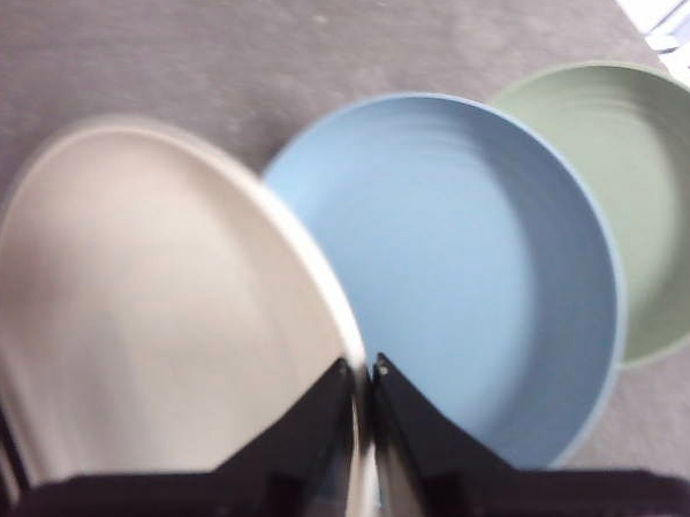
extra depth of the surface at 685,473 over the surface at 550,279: 18.6 cm
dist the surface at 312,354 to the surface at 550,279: 12.6 cm
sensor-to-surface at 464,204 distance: 24.9 cm
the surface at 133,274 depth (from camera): 17.6 cm
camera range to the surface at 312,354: 15.2 cm
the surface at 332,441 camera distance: 9.1 cm
